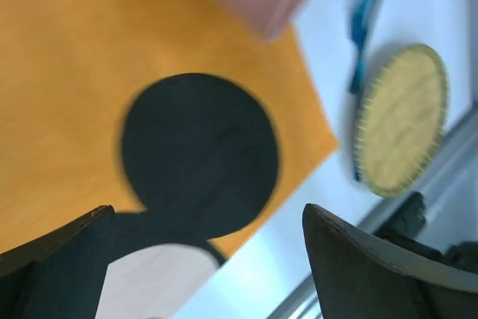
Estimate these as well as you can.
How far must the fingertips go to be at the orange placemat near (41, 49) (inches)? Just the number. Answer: 5.5
